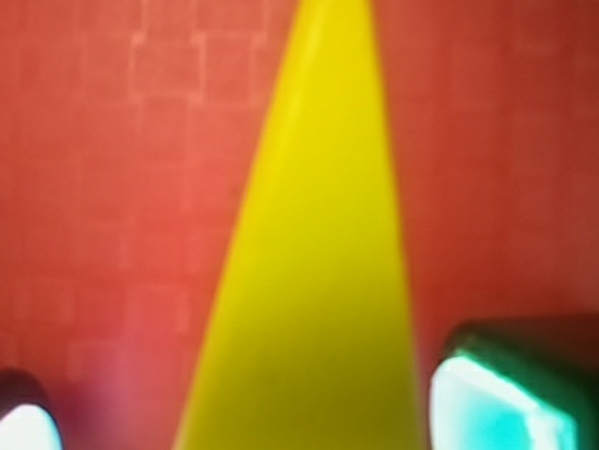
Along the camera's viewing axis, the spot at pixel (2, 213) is 7.8 centimeters out.
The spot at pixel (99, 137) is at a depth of 7.9 centimeters.
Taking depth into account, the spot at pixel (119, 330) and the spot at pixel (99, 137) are 3.2 centimeters apart.
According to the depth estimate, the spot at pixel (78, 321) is 7.9 centimeters from the camera.
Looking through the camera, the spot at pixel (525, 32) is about 8.3 centimeters away.
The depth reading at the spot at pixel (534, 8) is 8.3 centimeters.
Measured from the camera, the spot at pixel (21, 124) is 7.8 centimeters away.
